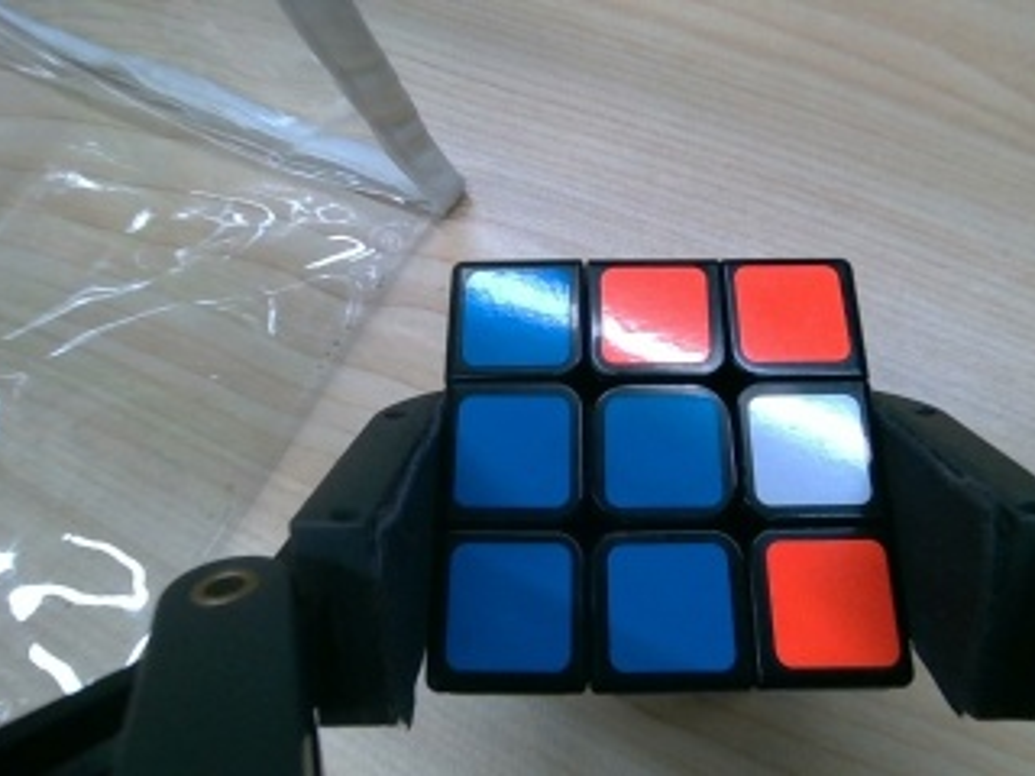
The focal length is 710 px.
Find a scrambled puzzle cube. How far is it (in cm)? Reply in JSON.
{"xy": [658, 476], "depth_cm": 8.8}
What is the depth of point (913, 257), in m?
0.166
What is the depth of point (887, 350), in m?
0.159
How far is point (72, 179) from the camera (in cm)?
18.4
